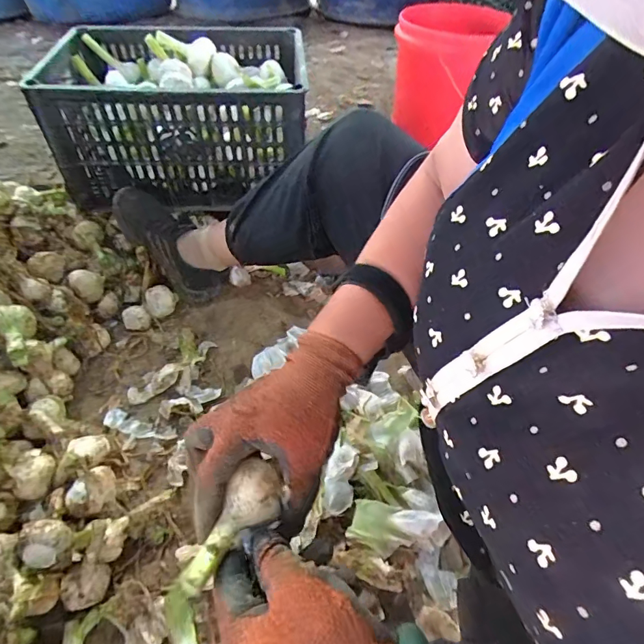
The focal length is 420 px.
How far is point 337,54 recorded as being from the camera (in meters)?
1.432

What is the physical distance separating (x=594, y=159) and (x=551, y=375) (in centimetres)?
7.9

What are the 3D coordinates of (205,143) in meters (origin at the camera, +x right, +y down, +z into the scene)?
(-0.205, -0.315, 0.748)

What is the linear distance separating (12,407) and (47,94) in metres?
0.467

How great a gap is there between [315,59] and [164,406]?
1.287 meters

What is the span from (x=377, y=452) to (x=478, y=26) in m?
1.006

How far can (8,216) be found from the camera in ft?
2.255

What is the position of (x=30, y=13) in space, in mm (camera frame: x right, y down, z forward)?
(-1157, -1224, 1685)

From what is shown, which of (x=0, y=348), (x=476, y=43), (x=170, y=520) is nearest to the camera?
(x=170, y=520)

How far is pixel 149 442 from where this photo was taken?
609mm

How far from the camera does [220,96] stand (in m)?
0.660

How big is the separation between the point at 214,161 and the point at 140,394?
420mm

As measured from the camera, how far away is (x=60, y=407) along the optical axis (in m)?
0.599

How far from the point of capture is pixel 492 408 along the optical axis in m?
0.172

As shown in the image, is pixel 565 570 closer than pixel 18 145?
Yes

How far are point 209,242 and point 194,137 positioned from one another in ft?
0.658

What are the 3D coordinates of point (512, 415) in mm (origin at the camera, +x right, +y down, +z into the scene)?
(73, 36, 164)

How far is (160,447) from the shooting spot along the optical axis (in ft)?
1.950

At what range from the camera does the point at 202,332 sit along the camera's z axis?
2.489 feet

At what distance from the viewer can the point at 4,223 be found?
2.226 feet

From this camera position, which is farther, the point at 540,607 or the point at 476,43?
the point at 476,43

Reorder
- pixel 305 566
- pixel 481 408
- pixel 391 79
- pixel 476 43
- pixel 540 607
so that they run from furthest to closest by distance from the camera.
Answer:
pixel 391 79
pixel 476 43
pixel 305 566
pixel 481 408
pixel 540 607
